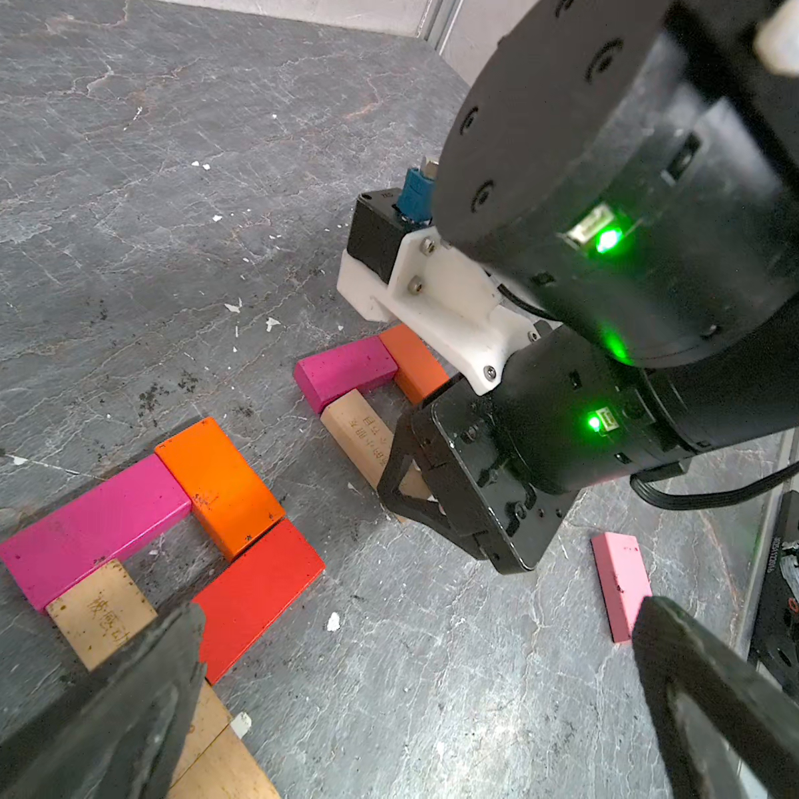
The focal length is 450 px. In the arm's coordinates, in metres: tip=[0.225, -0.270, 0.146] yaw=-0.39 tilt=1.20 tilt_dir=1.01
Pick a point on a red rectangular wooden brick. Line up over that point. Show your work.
Red rectangular wooden brick: at (260, 594)
Where the gripper would land: (296, 705)
Error right in the image ≈ -0.024 m
Error up in the image ≈ 0.033 m
Image right, in the arm's axes = (cos(yaw), sin(yaw)) = (cos(-0.39), sin(-0.39)) = (0.925, -0.380)
Image up, in the arm's axes = (-sin(yaw), cos(yaw)) = (0.380, 0.925)
Move = error right × image right + error up × image up = -0.024 × (0.925, -0.380) + 0.033 × (0.380, 0.925) = (-0.010, 0.040) m
Goal = tip + move = (0.225, -0.270) + (-0.010, 0.040) = (0.215, -0.230) m
Length of the move = √((-0.010)² + 0.040²) = 0.041 m
Lined up already (within 0.02 m)? 0.041 ≥ 0.02, so no
